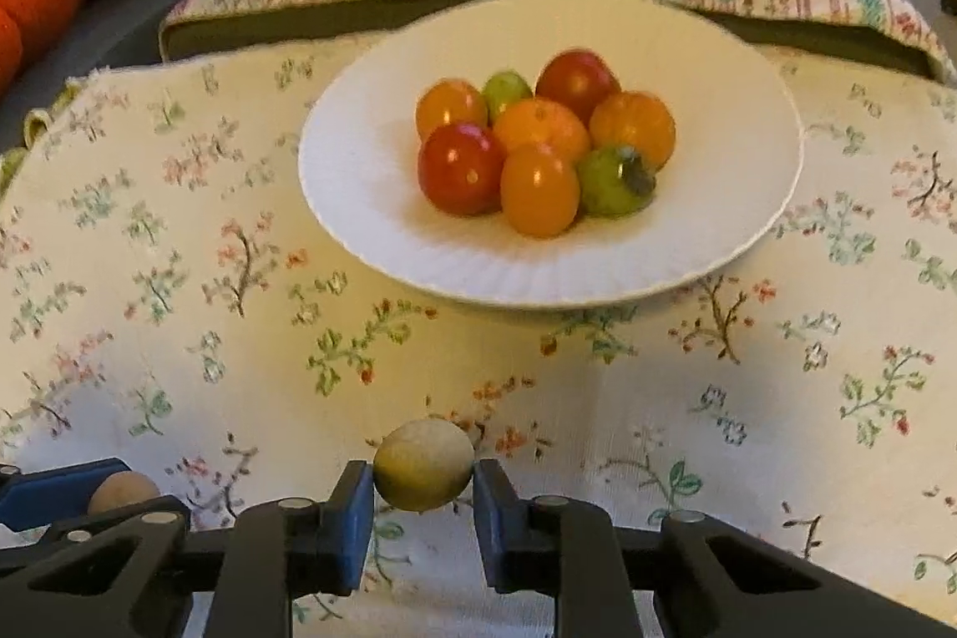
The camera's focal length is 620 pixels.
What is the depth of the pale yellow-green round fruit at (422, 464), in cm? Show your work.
True size ~ 2.1 cm
Edge pixels: (403, 425), (443, 505)
Size in pixels = sqrt((443 - 403)**2 + (505 - 425)**2) = 89 px
Distance = focal length * true size / size in pixels = 620 * 2.1 / 89 = 14.6 cm
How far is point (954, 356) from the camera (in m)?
0.18
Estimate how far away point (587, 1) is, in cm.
28.5
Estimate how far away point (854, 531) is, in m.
0.16
